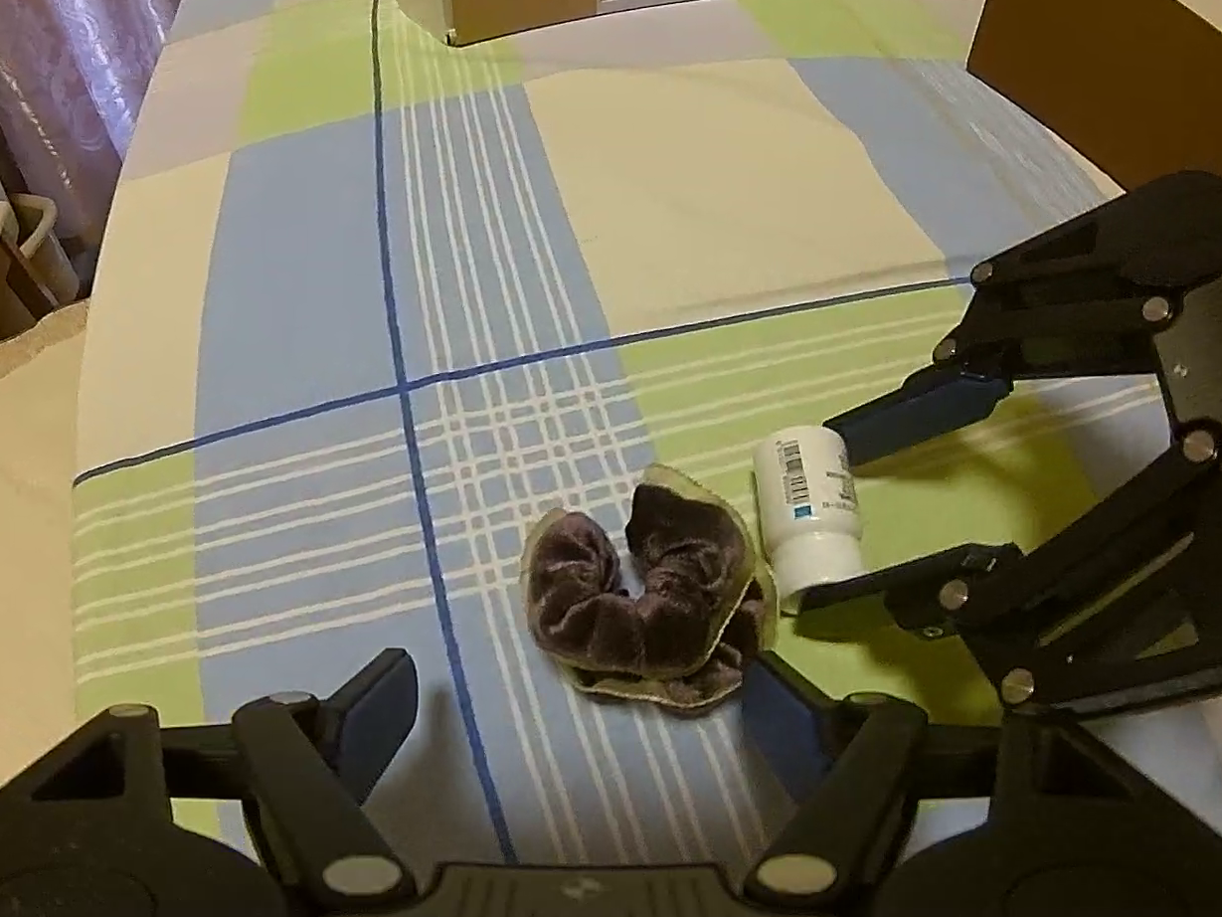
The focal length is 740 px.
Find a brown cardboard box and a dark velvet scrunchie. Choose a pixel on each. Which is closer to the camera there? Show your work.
Brown cardboard box: at (1094, 59), depth ~ 27.6 cm
Dark velvet scrunchie: at (642, 607), depth ~ 16.5 cm
Comparison: 16.5 < 27.6
Closer to the camera: dark velvet scrunchie
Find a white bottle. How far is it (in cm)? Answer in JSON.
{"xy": [810, 510], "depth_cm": 18.8}
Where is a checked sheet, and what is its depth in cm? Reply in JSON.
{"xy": [695, 150], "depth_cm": 30.0}
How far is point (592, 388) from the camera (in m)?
0.238
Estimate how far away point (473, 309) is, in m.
0.255
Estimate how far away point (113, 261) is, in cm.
27.4
